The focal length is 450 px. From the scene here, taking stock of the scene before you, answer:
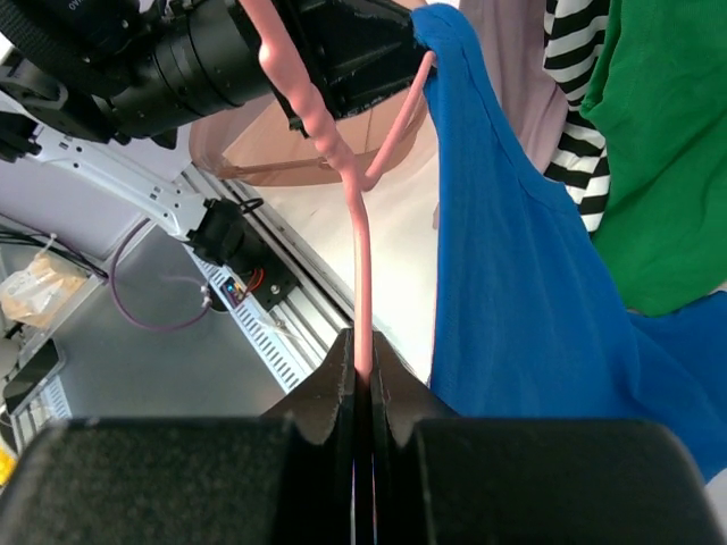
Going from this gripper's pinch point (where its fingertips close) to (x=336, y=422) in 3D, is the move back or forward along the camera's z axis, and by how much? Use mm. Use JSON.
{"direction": "back", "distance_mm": 79}

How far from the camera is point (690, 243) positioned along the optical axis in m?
0.459

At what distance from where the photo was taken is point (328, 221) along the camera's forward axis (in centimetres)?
70.6

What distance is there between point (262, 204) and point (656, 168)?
22.79 inches

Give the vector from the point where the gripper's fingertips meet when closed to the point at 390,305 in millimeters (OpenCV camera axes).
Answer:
(32, 20, 463)

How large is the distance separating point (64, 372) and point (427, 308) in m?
0.690

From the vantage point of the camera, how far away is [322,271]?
2.221ft

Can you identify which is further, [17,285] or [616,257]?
[17,285]

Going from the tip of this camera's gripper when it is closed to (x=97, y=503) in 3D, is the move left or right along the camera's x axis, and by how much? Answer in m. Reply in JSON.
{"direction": "left", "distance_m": 0.017}

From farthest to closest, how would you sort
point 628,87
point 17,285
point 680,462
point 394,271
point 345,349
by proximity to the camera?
point 17,285
point 394,271
point 628,87
point 345,349
point 680,462

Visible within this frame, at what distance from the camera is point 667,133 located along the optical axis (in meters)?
0.409

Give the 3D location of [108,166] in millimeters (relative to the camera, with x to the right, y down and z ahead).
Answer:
(-305, -131, 518)

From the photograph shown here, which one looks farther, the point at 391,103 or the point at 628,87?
the point at 391,103

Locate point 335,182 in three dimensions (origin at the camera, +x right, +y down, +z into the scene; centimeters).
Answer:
(-5.2, -15.3, 71.4)

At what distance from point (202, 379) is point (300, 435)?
70.5 cm

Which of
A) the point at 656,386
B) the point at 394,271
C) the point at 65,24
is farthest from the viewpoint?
the point at 394,271

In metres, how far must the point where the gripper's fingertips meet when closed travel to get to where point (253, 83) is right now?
0.166

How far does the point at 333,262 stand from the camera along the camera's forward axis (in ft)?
2.214

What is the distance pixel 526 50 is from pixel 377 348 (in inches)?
16.84

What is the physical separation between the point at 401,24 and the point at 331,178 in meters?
0.464

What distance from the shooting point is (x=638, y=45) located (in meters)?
0.315

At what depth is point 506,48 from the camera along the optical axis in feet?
1.402

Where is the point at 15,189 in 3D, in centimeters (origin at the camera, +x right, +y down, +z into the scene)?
(-58.2, -14.6, 72.4)

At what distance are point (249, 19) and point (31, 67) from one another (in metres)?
0.150

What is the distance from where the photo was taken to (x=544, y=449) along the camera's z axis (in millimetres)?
32

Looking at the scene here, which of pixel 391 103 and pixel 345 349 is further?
pixel 391 103

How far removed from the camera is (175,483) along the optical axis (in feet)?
0.101
